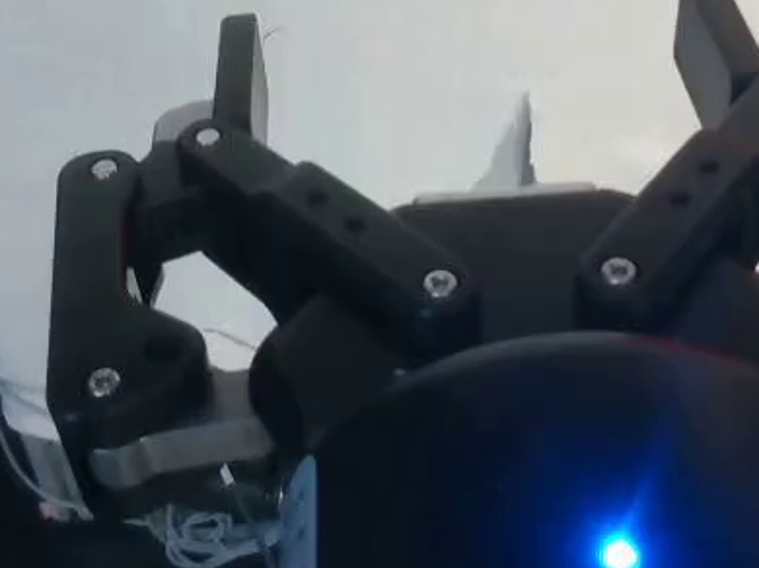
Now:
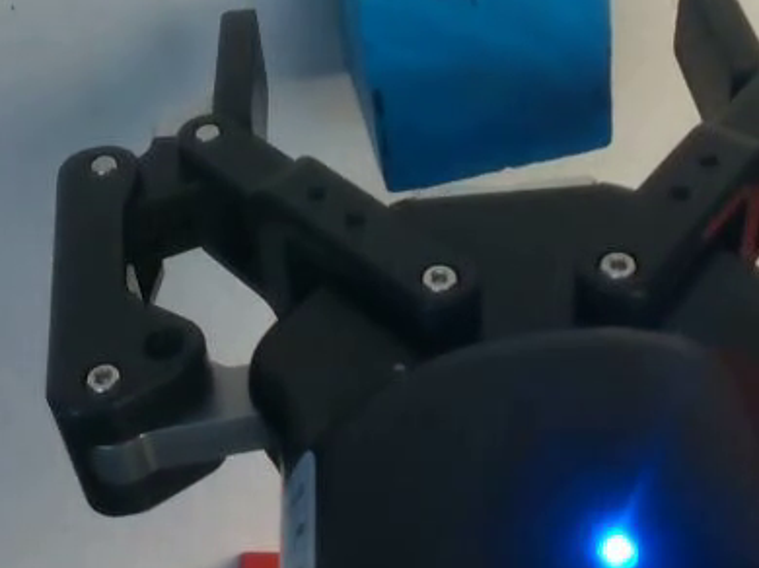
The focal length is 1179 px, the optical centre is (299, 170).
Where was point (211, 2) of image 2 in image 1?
out of view
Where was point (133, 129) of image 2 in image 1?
out of view
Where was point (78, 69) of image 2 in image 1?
out of view
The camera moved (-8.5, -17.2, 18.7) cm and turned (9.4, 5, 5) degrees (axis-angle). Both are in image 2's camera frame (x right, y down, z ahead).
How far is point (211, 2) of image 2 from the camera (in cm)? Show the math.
In image 1: out of view, so can't triangulate
Depth by eye ≈ 27.8 cm
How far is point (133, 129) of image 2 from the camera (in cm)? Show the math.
In image 1: out of view, so can't triangulate
Depth by eye ≈ 29.7 cm
